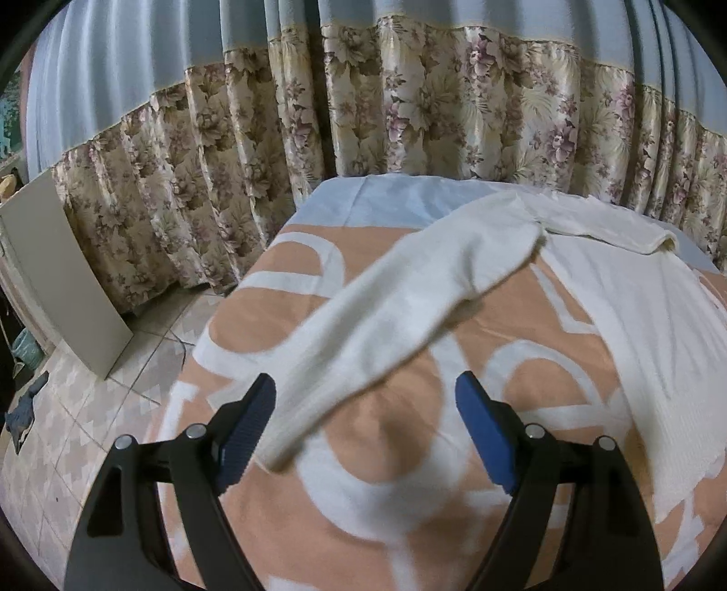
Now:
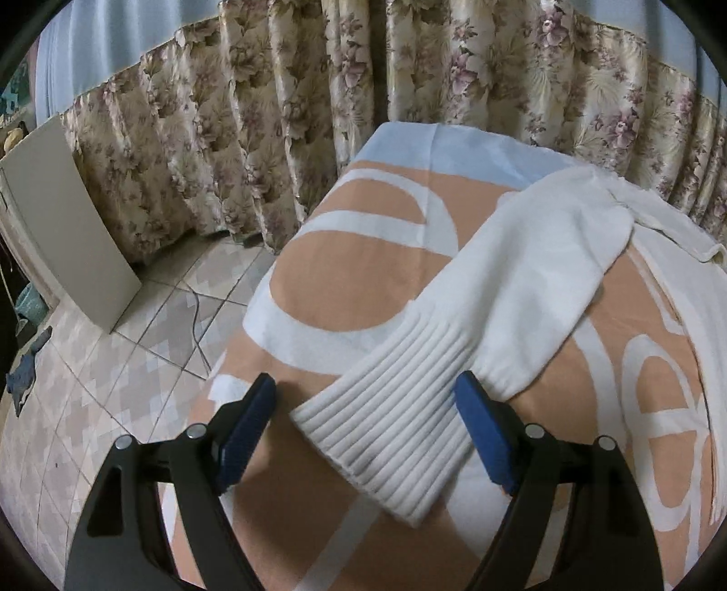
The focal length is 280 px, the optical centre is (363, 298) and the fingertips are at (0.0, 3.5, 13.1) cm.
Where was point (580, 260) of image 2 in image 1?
[446, 282]
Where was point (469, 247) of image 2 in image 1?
[347, 288]
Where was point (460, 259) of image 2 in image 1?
[335, 298]
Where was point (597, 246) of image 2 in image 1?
[483, 266]
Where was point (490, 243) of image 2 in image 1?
[364, 281]
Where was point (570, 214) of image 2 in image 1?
[463, 242]
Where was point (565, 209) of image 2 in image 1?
[460, 238]
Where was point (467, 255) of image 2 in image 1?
[341, 294]
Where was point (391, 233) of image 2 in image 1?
[292, 285]
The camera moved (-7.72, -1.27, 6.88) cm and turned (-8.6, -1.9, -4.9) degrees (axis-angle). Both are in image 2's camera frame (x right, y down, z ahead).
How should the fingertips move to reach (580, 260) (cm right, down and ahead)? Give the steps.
Same point in image 1: (446, 282)
Lens distortion: too large to triangulate
Depth ≈ 15.5 cm
Right of the camera ≈ 15.6 cm
Down from the camera ≈ -2.7 cm
From the fingertips = (right, down, depth) − fingertips = (15.6, -2.7, 15.5) − (0.0, 3.5, 13.1) = (15.6, -6.2, 2.4) cm
Between the fingers? no
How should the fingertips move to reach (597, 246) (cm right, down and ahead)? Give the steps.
Same point in image 1: (483, 266)
Lens distortion: too large to triangulate
Depth ≈ 19.3 cm
Right of the camera ≈ 22.1 cm
Down from the camera ≈ -5.0 cm
From the fingertips = (right, down, depth) − fingertips = (22.1, -5.0, 19.3) − (0.0, 3.5, 13.1) = (22.1, -8.5, 6.2) cm
Between the fingers? no
